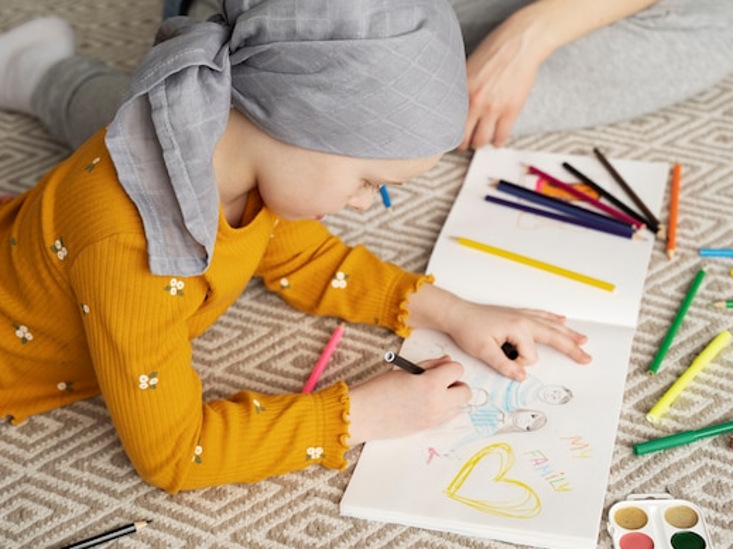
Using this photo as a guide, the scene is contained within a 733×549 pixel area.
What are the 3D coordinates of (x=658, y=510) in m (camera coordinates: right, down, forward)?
(0.25, 0.20, 0.94)

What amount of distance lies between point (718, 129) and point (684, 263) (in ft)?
1.08

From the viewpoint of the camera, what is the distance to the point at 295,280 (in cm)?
118

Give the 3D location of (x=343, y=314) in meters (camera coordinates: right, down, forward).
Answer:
(-0.02, 0.04, 1.17)

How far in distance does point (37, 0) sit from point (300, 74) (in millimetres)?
1211

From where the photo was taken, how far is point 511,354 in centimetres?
109

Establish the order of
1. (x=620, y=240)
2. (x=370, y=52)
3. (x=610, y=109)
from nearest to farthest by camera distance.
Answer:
1. (x=370, y=52)
2. (x=620, y=240)
3. (x=610, y=109)

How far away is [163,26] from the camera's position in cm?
97

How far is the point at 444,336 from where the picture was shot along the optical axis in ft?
3.70

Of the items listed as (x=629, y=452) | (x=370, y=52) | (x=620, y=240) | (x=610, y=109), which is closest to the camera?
(x=370, y=52)

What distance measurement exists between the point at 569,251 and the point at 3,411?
0.64 m

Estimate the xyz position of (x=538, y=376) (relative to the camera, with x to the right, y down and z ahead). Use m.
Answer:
(0.17, 0.10, 1.07)

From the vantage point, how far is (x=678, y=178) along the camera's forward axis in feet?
4.41

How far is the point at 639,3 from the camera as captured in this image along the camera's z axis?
1.46 metres

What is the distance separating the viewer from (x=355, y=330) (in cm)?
117

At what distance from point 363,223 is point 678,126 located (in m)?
0.48

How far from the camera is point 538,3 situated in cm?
140

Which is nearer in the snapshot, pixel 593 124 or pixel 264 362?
pixel 264 362

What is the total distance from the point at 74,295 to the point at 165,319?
0.11 m

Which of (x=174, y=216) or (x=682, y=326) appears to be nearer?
(x=174, y=216)

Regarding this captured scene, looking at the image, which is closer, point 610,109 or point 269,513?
point 269,513

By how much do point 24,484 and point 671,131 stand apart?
0.95 m

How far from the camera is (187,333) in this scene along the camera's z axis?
0.98 metres
